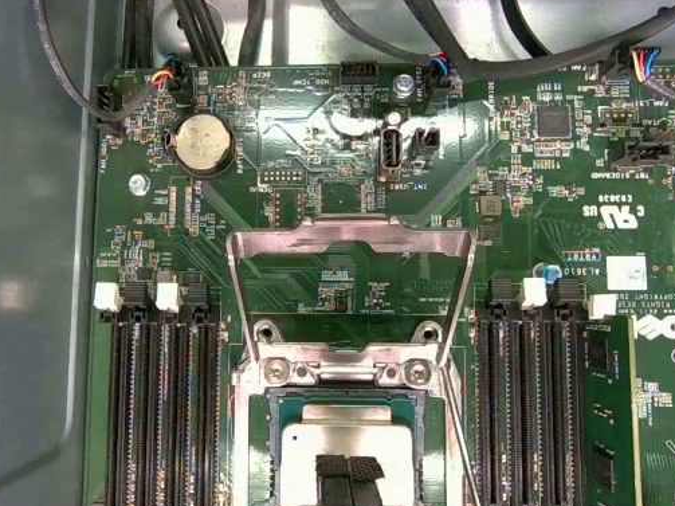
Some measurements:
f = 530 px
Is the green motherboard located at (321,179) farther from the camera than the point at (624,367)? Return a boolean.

true

